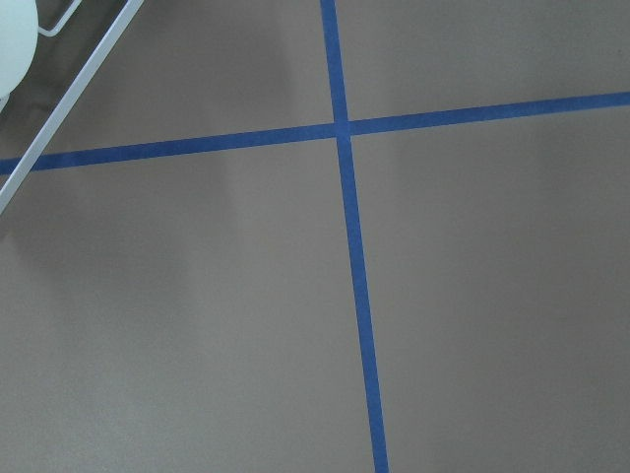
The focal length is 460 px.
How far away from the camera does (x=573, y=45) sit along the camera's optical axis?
1.063 ft

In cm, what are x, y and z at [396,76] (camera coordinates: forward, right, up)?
(31.8, 5.6, 11.3)

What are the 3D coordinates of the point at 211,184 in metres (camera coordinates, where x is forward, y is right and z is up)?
(0.314, -0.072, 0.037)

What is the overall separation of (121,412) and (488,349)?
265 millimetres

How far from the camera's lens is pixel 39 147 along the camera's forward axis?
30.0 centimetres

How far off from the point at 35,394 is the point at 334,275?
0.728 feet

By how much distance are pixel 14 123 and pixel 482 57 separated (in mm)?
322

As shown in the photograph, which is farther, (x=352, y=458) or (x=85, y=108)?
(x=352, y=458)

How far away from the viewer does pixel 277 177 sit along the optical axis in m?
0.317

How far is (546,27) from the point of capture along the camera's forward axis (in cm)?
32.2

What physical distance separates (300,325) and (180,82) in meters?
0.186

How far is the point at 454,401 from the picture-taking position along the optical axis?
0.333 meters

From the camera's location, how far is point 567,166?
329mm

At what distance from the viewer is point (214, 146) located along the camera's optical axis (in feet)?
1.024

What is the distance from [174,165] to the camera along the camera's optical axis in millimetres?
312

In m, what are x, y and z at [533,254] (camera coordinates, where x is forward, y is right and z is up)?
(0.331, 0.157, -0.011)

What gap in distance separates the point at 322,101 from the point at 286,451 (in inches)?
9.79

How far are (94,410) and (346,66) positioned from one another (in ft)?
0.969

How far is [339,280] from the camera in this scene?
32.3cm

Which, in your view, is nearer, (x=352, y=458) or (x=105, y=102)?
(x=105, y=102)
